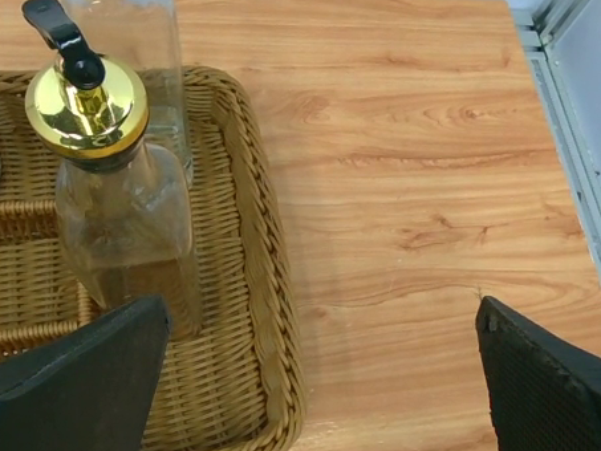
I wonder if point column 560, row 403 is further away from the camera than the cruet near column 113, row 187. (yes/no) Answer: No.
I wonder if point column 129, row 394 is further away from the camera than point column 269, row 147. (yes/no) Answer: No.
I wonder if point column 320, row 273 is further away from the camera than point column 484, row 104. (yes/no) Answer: No.
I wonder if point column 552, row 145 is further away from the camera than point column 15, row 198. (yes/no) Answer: Yes.
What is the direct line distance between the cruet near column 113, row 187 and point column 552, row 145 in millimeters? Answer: 471
